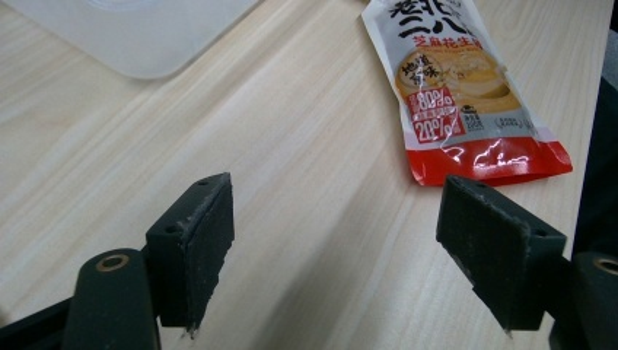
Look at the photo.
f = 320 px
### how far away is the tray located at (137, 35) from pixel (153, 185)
9.3 centimeters

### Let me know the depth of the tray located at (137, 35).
17.6 centimeters

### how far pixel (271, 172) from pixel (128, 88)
8.8 centimeters

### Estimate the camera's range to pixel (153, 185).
14.3 centimeters

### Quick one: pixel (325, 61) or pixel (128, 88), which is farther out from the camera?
pixel (325, 61)

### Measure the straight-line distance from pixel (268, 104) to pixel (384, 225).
8.7 centimeters

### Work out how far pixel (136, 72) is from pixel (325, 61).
10.5 centimeters

